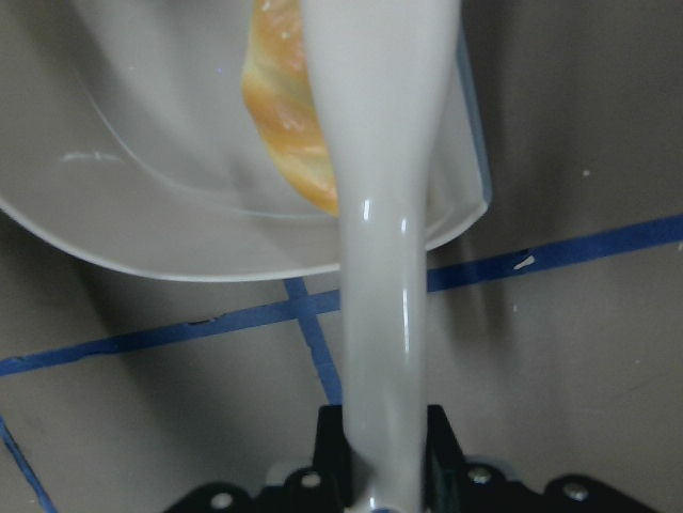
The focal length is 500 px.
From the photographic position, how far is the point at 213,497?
10.4 centimetres

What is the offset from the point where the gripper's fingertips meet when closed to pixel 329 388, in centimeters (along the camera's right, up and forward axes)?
(-1.9, -0.5, 7.8)

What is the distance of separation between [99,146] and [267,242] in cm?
8.6

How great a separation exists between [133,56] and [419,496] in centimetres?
19.3

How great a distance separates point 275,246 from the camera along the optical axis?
0.196 m

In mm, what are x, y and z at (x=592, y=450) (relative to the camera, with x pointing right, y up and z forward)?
(108, -83, 213)

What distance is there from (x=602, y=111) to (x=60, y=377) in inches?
11.98

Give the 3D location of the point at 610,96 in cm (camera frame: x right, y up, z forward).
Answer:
(9.0, 5.4, 16.5)

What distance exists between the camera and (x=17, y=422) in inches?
12.38

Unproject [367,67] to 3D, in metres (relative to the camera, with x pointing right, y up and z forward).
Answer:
(0.006, 0.044, 0.116)

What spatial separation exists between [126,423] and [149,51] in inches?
8.05

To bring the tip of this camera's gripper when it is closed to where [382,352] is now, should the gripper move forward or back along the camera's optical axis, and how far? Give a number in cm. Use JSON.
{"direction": "back", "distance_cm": 3.5}

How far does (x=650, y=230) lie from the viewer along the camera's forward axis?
6.95 inches

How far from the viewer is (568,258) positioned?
0.615 ft

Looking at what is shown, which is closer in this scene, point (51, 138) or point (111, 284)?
point (51, 138)

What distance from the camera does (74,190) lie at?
0.192 metres

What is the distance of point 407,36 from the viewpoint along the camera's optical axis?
11.4 cm

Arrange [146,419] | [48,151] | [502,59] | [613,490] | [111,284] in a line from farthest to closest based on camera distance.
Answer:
[146,419] > [111,284] > [48,151] > [502,59] > [613,490]

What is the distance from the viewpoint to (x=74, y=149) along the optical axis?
0.205 meters

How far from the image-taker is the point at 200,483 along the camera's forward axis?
0.287 meters

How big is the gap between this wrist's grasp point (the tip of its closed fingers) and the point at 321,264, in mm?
63

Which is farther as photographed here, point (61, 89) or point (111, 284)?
point (111, 284)

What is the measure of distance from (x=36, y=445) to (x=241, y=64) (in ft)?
0.921

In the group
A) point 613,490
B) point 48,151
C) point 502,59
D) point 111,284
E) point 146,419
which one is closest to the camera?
point 613,490

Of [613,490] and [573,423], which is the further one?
[573,423]

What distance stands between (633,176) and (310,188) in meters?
0.113

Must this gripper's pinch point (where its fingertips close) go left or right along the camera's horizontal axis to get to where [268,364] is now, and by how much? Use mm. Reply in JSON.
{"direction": "left", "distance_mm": 49}
